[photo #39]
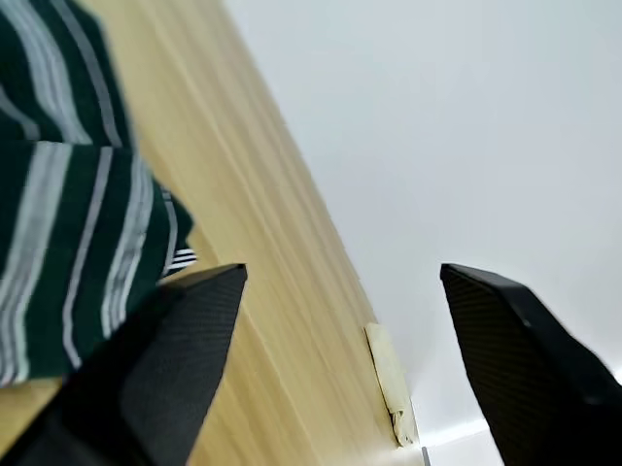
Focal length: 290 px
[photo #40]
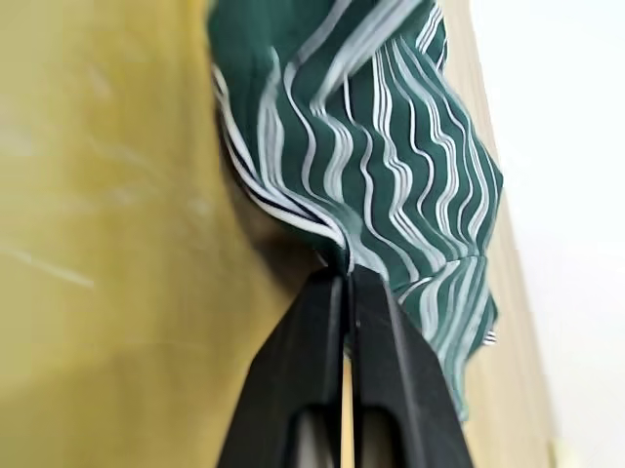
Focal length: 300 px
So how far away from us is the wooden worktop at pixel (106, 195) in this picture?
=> About 80 mm
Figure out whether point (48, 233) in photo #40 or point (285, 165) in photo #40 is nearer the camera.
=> Point (48, 233) in photo #40
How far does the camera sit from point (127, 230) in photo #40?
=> About 82 mm
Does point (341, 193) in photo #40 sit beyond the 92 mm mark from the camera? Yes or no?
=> Yes
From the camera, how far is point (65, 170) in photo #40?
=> About 75 mm
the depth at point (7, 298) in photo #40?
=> About 63 mm
